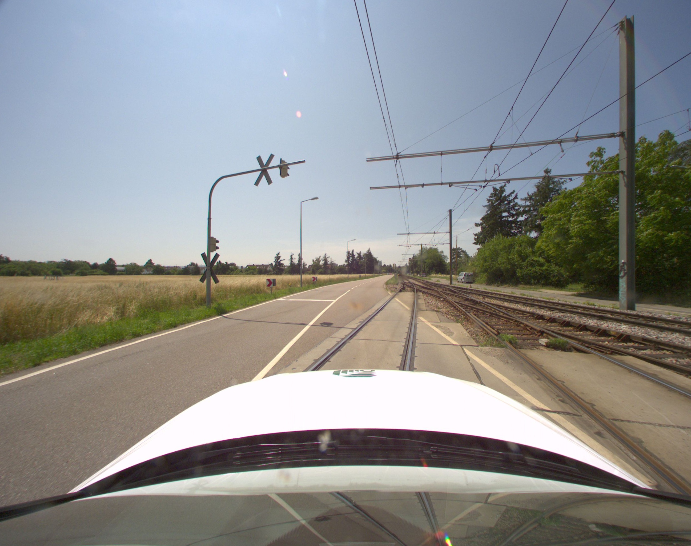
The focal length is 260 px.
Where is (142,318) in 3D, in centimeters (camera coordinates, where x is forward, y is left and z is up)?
(808, 650, -146)

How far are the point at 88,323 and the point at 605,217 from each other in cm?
2510

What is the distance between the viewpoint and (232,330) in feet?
23.2

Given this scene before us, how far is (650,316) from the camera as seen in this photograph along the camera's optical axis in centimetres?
916

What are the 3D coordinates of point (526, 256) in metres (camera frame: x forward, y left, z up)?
(30.13, -20.58, 1.72)

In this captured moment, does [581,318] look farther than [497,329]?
Yes

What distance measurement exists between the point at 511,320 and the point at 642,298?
14.8 meters

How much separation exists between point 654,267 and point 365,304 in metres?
17.7

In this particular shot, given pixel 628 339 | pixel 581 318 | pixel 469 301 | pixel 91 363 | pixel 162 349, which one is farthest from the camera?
pixel 469 301

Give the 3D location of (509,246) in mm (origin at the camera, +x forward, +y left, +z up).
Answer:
(33080, -20405, 3126)

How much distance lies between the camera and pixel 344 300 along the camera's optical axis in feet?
47.8

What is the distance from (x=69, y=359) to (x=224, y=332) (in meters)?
2.83

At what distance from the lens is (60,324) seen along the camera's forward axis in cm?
620

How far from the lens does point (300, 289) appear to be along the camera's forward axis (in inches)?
892

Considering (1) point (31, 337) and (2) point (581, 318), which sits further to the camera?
(2) point (581, 318)

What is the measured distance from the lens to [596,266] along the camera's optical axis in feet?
61.6

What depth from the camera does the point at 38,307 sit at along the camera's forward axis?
5.88 metres

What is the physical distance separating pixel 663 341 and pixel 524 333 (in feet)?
8.44

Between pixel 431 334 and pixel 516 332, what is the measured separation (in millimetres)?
2858

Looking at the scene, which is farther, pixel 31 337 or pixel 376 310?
pixel 376 310

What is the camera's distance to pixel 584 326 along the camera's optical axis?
300 inches

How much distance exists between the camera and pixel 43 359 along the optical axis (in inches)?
176

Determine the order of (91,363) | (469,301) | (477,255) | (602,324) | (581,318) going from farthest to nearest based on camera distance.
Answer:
1. (477,255)
2. (469,301)
3. (581,318)
4. (602,324)
5. (91,363)
